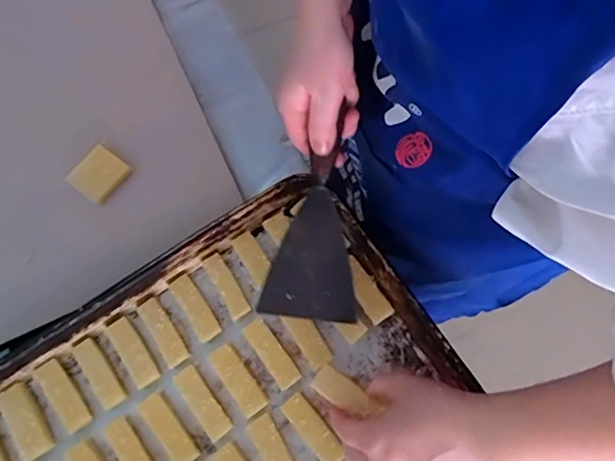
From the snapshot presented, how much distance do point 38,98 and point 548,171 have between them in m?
1.188

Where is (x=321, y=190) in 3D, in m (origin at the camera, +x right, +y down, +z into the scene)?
(0.013, -0.035, 0.450)

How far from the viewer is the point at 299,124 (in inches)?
17.22

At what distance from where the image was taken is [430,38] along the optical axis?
24.6 cm

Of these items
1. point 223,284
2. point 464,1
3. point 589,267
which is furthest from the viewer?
point 223,284

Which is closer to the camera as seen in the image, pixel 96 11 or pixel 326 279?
pixel 326 279

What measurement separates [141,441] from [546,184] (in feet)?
1.421

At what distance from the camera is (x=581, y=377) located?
1.248ft

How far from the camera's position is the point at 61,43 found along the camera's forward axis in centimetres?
113.7

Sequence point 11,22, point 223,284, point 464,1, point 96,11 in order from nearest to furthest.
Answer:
point 464,1 → point 223,284 → point 11,22 → point 96,11

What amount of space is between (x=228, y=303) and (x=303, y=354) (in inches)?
3.57

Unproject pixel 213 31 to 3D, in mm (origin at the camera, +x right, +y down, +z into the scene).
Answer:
(-117, -249, 640)

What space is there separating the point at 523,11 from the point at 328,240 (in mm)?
314

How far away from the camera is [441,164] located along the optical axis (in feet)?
1.269

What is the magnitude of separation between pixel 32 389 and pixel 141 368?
113 millimetres

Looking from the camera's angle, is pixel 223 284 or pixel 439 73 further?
pixel 223 284

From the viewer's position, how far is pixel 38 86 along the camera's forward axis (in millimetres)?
1142

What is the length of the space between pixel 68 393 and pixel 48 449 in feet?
0.175

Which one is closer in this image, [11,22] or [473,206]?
[473,206]

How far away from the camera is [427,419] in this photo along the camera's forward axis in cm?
41.7

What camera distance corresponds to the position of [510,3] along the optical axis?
0.189 meters

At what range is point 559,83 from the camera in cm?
18.8

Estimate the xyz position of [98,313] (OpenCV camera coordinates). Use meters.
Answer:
(-0.203, 0.080, 0.522)
